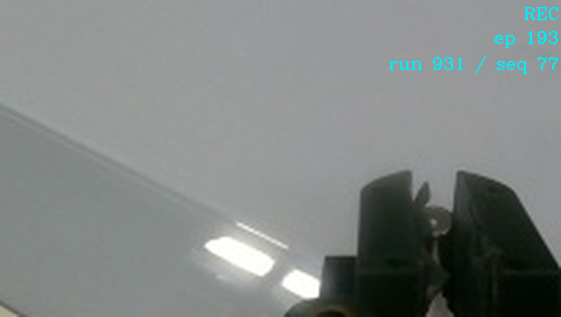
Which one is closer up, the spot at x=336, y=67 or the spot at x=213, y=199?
spot at x=213, y=199
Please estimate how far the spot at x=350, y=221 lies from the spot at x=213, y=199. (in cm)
4.6
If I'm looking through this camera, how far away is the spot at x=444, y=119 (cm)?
19.7
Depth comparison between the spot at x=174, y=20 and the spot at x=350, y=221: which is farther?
spot at x=174, y=20
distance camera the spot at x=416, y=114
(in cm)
20.1
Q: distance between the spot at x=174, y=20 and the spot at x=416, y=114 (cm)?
12.5
